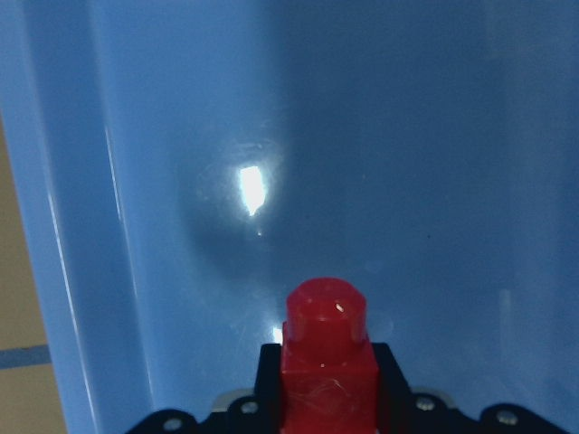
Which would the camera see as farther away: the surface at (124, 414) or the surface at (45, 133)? The surface at (124, 414)
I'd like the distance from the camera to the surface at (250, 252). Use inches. Roughly 7.3 inches
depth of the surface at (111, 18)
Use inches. Roughly 6.4 inches
